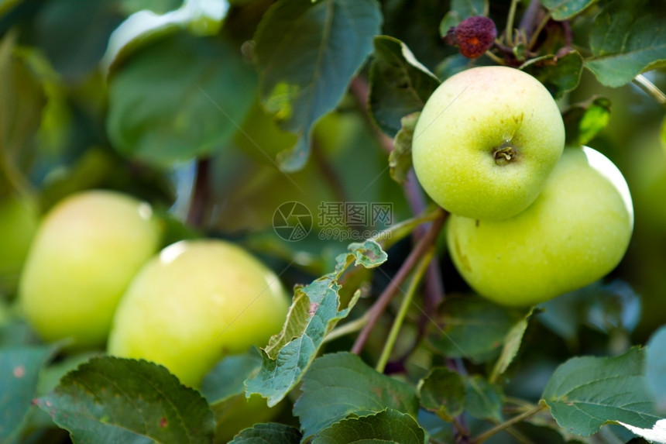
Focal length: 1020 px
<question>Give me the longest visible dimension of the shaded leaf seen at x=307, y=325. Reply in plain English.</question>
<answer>0.061 meters.</answer>
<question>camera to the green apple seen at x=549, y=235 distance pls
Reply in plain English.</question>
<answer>Its depth is about 0.357 meters.</answer>
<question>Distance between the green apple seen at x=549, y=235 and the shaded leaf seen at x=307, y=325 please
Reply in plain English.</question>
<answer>Straight line: 0.092 meters.</answer>
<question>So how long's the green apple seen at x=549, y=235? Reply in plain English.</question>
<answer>0.066 meters end to end.</answer>
